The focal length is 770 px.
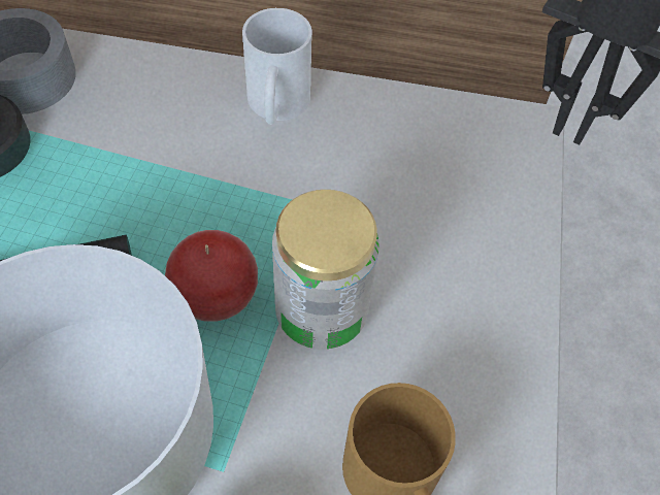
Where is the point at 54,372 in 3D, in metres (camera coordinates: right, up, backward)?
(-0.227, -0.103, -0.631)

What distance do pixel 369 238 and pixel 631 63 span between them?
5.956ft

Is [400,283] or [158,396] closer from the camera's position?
[158,396]

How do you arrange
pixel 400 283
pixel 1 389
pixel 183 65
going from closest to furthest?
pixel 1 389, pixel 400 283, pixel 183 65

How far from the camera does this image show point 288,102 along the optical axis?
77.2 cm

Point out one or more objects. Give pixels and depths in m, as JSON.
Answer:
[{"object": "jar", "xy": [324, 267], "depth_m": 0.549}, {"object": "mug", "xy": [277, 67], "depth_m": 0.729}]

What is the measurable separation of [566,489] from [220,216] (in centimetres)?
106.1

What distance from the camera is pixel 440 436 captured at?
568 mm

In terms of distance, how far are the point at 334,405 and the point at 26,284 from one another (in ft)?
0.856

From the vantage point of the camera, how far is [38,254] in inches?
22.24

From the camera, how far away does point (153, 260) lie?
697mm

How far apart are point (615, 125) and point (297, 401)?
63.82 inches

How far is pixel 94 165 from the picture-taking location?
752 millimetres

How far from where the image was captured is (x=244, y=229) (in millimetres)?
719

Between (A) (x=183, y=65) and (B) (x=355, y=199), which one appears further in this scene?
(A) (x=183, y=65)

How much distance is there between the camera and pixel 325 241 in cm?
56.1

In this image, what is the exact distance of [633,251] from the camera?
70.08 inches

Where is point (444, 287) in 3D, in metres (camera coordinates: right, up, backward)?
(0.104, -0.036, -0.693)
